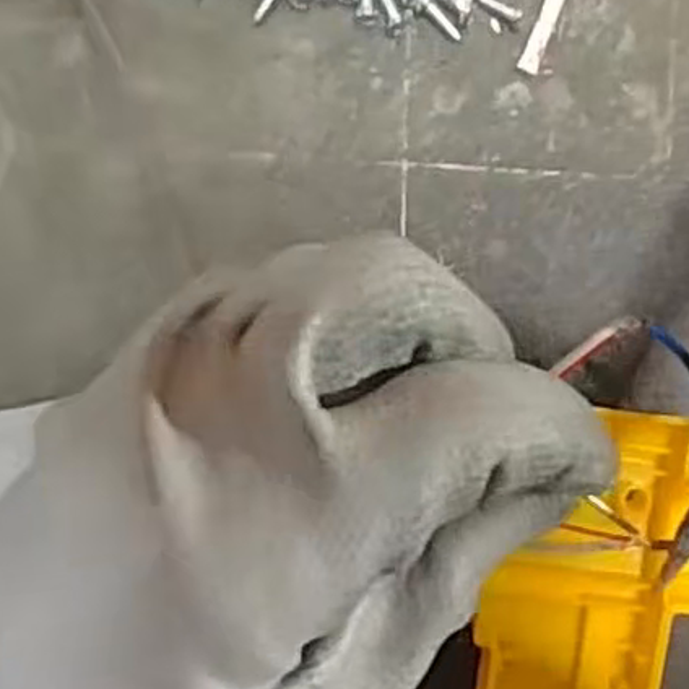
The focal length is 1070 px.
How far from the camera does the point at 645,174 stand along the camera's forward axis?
10.69 inches

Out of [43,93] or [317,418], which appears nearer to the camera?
[317,418]

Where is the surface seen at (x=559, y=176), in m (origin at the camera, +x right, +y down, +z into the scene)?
(0.056, -0.043, 0.272)

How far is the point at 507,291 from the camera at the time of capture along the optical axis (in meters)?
0.270

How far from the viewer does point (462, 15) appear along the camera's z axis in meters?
0.268

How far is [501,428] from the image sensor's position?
155 millimetres

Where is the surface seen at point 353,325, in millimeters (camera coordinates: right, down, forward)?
(2, -3, 158)

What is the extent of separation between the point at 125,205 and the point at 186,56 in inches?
1.56

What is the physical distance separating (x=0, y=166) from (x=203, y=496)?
0.155 m

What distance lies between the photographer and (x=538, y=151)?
27.3 cm

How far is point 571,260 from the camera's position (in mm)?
271

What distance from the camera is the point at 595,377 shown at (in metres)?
0.273

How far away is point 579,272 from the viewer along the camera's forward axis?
0.271 m

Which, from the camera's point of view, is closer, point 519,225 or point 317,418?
point 317,418

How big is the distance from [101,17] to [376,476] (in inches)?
6.74

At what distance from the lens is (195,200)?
0.917 feet

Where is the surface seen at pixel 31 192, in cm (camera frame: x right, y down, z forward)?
(-7.5, -3.7, 28.0)

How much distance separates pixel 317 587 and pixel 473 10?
0.561ft

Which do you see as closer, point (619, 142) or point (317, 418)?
point (317, 418)

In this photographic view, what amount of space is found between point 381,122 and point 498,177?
3.2cm

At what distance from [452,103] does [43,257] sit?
0.356 feet
